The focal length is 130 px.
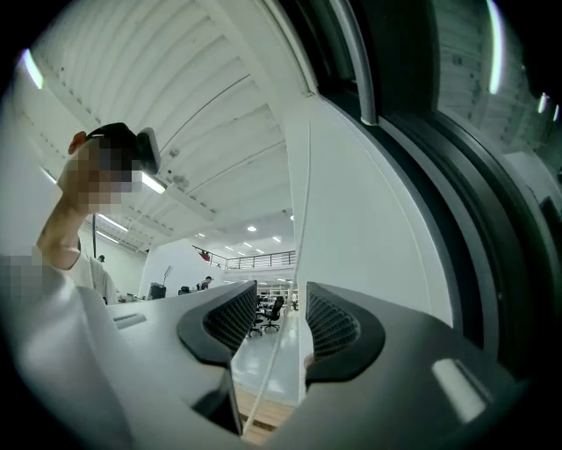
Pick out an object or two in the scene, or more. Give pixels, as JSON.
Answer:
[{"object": "blurred chain", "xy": [306, 203]}]

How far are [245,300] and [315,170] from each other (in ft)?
1.029

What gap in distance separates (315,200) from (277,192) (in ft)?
5.416

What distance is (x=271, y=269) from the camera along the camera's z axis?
547.4cm

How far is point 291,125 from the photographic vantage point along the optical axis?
0.511 m

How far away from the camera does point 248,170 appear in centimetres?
157.2

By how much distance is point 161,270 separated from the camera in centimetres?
345.9

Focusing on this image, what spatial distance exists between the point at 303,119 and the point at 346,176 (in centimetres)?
41.4

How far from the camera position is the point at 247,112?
3.269 ft

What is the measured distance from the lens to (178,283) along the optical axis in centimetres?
384.4

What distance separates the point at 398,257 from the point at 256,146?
4.915 ft

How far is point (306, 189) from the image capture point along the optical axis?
0.981 ft

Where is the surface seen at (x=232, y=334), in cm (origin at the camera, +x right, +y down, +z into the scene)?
(-3.4, 8.0, 7.2)

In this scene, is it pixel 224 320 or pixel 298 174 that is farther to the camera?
pixel 298 174

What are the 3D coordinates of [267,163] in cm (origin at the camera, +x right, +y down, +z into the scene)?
(-15.7, -67.0, 150.5)

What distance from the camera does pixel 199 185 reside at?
174.0cm

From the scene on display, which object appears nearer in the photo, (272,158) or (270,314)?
(272,158)

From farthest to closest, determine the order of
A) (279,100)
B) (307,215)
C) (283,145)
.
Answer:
(283,145) → (279,100) → (307,215)
